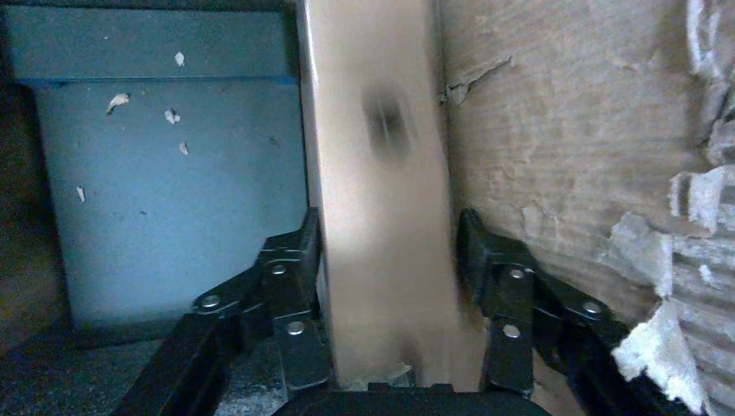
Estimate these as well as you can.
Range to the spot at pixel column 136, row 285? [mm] ~267 mm
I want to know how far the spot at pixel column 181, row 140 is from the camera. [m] ~0.259 m
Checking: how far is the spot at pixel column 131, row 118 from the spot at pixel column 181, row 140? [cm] ~3.4 cm
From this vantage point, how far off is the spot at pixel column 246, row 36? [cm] ~24.4 cm
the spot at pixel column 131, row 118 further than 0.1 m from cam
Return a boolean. True
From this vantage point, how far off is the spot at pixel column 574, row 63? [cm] ~10.3 cm
